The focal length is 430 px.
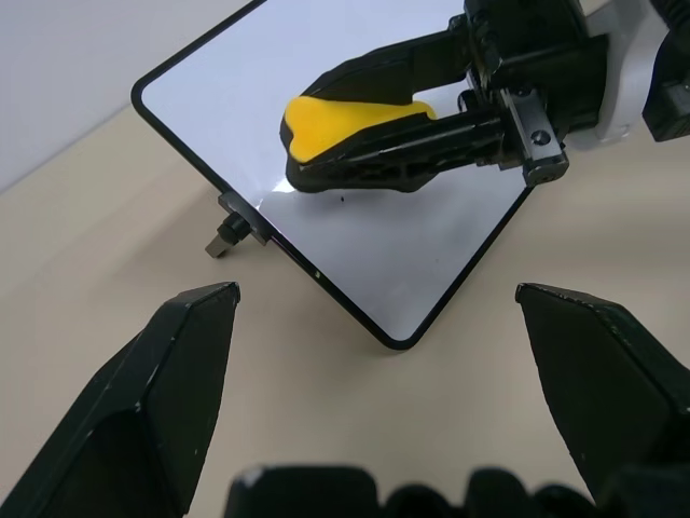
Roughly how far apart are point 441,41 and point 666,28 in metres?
0.072

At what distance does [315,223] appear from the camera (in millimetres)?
226

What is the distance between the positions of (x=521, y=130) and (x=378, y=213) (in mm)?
109

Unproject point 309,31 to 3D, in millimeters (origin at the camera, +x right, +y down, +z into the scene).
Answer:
(-22, -136, 251)

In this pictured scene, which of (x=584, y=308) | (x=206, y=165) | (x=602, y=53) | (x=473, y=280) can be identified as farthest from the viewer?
(x=473, y=280)

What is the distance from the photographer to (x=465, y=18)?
16.2 cm

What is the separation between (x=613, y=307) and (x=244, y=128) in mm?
197

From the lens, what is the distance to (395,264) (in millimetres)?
235

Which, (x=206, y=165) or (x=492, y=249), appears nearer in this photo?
(x=206, y=165)

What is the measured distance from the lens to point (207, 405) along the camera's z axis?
0.082 meters

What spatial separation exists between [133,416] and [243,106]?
20.2 cm

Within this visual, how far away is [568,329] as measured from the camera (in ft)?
0.275

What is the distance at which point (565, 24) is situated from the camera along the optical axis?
138 millimetres

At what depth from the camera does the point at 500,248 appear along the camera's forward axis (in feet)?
0.887

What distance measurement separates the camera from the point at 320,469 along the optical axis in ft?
0.165

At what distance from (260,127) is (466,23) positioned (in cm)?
11.6

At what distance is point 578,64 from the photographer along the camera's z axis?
0.138m

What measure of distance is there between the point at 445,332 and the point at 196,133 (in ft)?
0.564

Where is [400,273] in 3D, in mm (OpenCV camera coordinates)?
(29, 6, 234)

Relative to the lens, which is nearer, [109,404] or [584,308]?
[109,404]

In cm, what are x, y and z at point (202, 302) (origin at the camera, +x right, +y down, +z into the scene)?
(-2.7, 0.8, 8.1)

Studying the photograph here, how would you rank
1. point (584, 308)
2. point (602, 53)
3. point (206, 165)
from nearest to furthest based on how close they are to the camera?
point (584, 308) → point (602, 53) → point (206, 165)

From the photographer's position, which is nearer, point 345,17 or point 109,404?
point 109,404
